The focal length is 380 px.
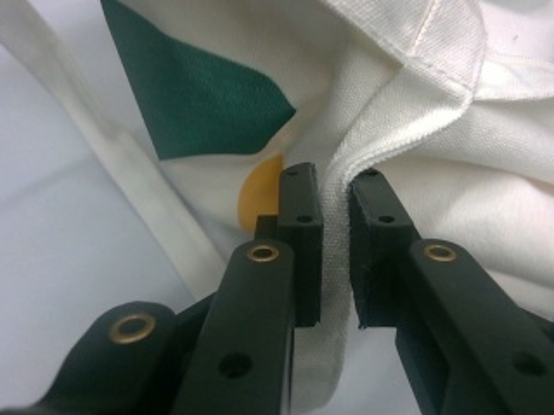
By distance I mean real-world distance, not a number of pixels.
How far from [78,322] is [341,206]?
5.77 inches

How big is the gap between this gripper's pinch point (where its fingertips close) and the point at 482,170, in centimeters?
7.1

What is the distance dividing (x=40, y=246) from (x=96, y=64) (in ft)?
0.460

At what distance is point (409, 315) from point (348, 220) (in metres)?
0.032

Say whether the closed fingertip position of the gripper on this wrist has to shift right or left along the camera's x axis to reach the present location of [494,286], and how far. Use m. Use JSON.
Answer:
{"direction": "right", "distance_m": 0.020}

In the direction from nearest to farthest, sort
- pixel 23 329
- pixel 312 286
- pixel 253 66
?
pixel 312 286
pixel 253 66
pixel 23 329

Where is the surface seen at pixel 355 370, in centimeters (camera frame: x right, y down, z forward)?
(3.7, 7.7, 17.5)

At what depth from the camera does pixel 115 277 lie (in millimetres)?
193

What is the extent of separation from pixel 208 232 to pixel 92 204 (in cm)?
6.8

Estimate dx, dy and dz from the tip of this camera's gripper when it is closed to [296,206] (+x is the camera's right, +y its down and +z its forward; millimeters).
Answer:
(-13, -7, -23)

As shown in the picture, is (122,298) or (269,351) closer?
(269,351)

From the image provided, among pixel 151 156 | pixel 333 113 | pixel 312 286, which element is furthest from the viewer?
pixel 151 156

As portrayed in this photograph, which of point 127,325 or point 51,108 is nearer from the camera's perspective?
point 127,325

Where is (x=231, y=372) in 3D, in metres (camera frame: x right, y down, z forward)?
(-0.006, 0.023, 0.053)

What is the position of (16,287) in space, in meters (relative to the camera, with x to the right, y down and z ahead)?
(-0.124, 0.039, 0.186)

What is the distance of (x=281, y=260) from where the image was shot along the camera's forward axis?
0.073 m

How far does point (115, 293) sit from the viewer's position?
0.619ft

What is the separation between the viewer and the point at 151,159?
22.1 cm

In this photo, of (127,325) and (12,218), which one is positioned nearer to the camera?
(127,325)

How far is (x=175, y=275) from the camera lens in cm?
19.5

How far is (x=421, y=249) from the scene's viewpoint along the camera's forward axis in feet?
0.242

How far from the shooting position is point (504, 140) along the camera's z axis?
0.131 m

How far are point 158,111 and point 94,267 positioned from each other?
0.283 ft

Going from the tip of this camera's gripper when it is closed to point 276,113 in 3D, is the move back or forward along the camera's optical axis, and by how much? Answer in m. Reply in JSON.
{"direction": "forward", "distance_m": 0.038}

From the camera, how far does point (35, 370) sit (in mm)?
168

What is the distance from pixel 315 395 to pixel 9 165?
0.703 ft

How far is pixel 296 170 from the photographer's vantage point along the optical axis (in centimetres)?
10.8
